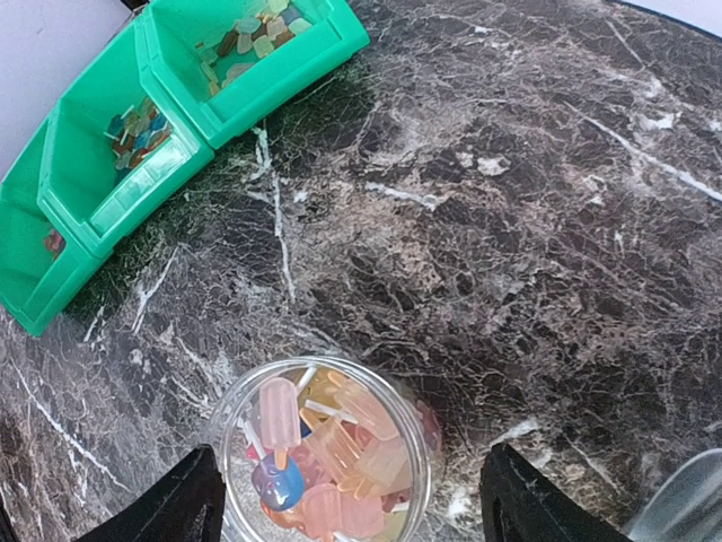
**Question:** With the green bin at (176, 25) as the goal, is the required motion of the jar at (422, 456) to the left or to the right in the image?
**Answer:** left

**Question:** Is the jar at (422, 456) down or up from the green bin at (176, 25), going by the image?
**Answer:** down

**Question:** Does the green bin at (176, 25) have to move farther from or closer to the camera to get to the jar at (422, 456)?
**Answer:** closer

